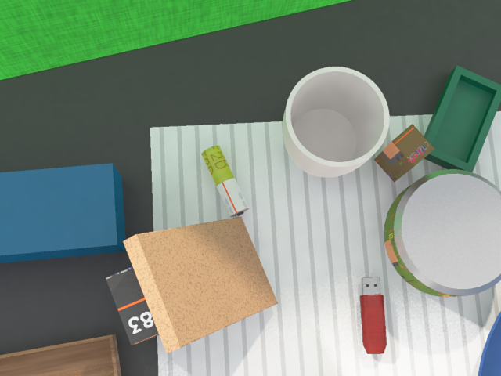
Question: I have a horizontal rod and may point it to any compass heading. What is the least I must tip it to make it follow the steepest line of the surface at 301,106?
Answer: 79 deg

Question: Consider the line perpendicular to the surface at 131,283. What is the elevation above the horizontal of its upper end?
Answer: 90 deg

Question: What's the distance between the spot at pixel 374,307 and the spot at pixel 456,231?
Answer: 2.9 inches

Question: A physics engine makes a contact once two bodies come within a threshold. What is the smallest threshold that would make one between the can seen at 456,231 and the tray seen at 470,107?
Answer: 0.2 inches

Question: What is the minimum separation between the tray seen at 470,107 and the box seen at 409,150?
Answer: 0.3 inches

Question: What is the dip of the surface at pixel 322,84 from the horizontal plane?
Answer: 87 deg

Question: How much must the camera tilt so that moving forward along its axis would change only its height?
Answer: 12 deg

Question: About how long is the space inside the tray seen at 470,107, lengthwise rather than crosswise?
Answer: 2.4 inches

